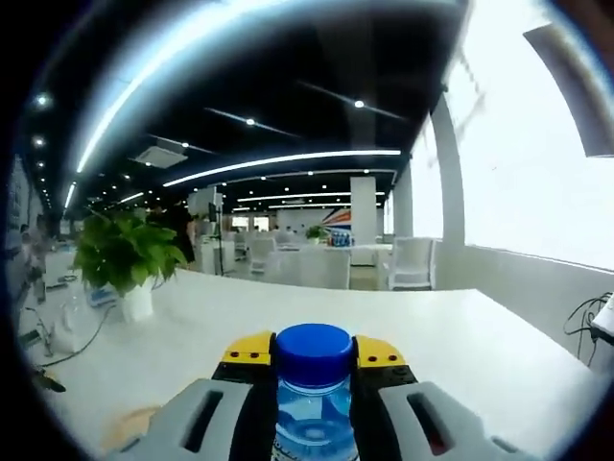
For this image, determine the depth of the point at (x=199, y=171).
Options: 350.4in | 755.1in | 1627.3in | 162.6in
162.6in
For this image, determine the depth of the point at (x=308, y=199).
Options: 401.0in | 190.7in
190.7in
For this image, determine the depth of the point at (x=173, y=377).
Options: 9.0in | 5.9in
9.0in
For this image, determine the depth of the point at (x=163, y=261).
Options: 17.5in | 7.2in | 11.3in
17.5in
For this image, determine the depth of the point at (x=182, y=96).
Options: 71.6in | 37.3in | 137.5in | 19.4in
71.6in
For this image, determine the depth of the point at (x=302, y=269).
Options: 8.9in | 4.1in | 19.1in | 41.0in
41.0in
